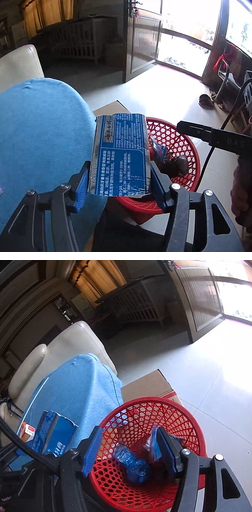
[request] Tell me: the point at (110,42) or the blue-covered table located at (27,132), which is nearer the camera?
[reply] the blue-covered table located at (27,132)
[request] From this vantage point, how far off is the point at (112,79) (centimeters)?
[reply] ~148 cm
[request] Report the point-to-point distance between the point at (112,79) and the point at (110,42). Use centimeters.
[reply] ~75 cm
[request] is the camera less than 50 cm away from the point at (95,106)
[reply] no
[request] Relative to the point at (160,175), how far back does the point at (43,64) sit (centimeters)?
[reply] ~169 cm
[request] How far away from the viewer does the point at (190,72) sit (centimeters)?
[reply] ~181 cm
